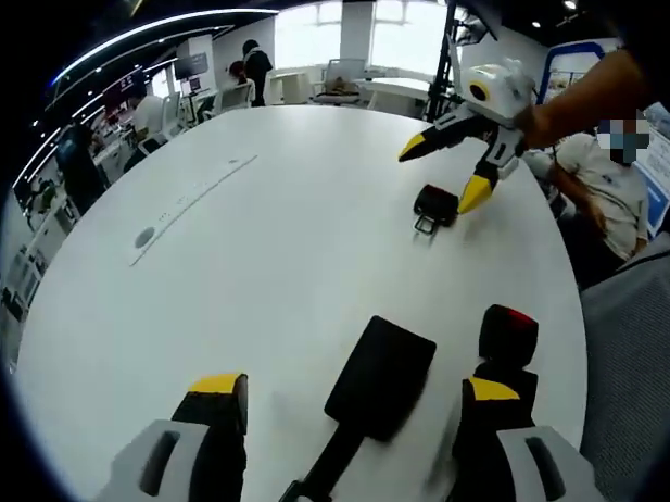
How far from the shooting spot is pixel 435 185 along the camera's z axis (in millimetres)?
322

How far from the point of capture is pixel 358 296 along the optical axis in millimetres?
194

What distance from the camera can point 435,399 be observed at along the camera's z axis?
0.426 feet

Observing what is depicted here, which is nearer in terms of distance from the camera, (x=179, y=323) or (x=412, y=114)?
(x=179, y=323)

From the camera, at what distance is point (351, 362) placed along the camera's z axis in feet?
0.426

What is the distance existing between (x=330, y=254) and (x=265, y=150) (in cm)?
31.6

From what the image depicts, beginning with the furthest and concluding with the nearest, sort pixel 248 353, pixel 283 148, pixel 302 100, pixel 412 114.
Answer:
1. pixel 302 100
2. pixel 412 114
3. pixel 283 148
4. pixel 248 353

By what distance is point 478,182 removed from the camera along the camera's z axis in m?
0.204

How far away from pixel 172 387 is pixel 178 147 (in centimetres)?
70.6

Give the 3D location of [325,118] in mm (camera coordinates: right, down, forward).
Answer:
(-33, -369, 566)

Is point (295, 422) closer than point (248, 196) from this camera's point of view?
Yes

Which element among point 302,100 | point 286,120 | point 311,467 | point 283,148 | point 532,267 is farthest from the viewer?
point 302,100

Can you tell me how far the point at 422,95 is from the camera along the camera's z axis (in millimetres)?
1499

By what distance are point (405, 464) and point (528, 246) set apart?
302mm

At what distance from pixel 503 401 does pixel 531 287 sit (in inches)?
8.20

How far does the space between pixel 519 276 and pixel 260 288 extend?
11.09 inches

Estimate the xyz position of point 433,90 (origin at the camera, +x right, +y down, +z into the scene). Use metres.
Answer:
(0.396, -0.694, 0.735)

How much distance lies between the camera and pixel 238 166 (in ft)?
1.238

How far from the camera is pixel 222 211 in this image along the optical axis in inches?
11.23

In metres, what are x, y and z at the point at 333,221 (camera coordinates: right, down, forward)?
(-0.001, -0.034, 0.261)

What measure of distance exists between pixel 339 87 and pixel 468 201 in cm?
286.1

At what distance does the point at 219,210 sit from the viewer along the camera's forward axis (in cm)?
28.8

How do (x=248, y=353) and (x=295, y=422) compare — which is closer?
(x=295, y=422)
